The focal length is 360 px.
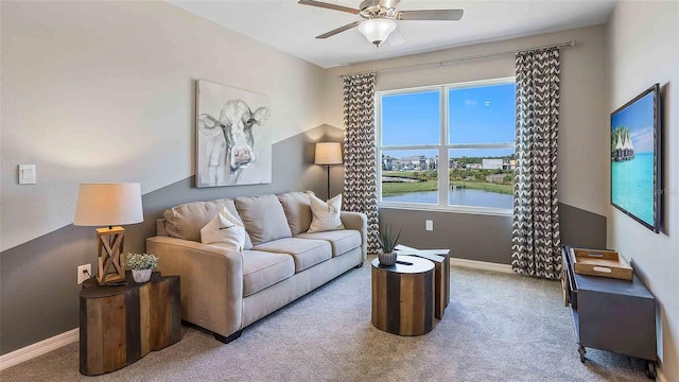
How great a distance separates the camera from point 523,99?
3828 millimetres

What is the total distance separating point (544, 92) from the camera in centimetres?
373

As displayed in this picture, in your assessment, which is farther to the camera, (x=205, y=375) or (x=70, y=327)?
(x=70, y=327)

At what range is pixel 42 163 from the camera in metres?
2.33

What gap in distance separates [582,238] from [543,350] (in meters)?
1.87

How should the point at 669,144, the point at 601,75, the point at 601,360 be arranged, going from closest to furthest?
the point at 669,144 → the point at 601,360 → the point at 601,75

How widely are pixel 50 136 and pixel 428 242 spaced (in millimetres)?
3853

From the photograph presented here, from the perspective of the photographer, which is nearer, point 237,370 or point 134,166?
point 237,370

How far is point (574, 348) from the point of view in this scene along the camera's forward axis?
2.37 m

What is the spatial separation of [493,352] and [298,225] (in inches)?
90.9

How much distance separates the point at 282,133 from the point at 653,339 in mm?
3793

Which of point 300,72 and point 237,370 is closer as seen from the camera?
point 237,370

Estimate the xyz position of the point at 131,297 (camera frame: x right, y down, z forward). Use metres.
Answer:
(-1.26, 0.64, 2.18)

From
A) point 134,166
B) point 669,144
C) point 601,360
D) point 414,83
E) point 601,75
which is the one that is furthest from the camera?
point 414,83

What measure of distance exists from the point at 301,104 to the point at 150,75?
210 cm

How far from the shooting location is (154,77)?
2988 millimetres

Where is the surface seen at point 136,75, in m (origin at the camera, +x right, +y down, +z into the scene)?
(-1.61, -0.91, 2.85)

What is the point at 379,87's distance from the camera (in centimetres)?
477

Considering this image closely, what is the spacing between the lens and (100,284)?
7.38 feet

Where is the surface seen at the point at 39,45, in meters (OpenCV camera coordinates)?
(-1.91, -0.93, 2.30)

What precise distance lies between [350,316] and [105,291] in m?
1.71

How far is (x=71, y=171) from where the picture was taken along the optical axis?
8.12 ft

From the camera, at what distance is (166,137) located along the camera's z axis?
3.11 m
